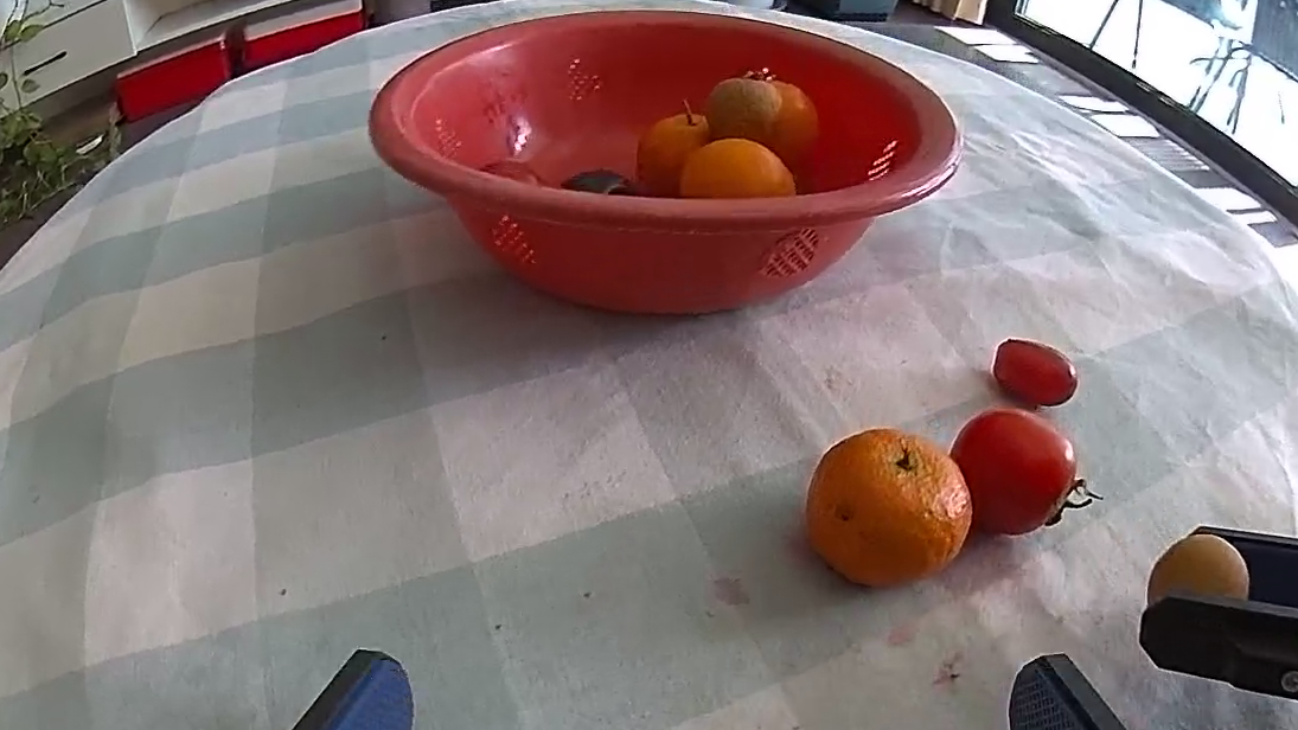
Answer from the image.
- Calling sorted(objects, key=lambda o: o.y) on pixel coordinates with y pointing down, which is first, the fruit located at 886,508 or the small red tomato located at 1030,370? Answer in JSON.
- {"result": "the small red tomato"}
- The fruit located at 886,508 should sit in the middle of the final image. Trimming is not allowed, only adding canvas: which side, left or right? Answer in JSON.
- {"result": "right"}
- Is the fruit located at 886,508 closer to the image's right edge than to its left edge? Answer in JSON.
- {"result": "yes"}
